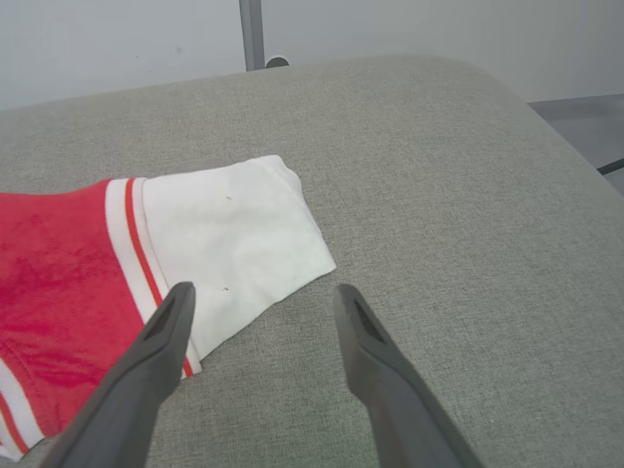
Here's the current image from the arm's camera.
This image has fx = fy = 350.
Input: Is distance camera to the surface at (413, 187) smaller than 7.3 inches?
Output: No.
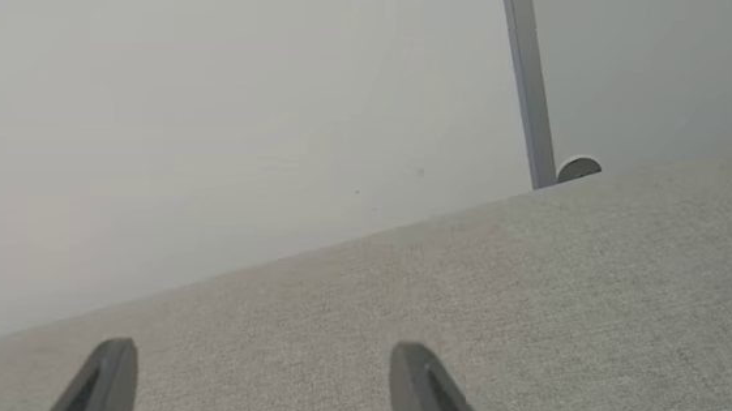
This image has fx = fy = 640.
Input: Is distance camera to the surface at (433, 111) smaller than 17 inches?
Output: No.
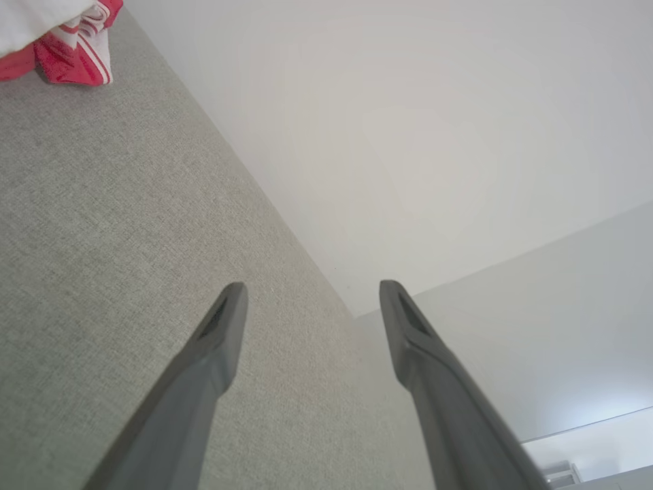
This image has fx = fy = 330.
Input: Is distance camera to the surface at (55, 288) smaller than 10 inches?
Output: Yes.
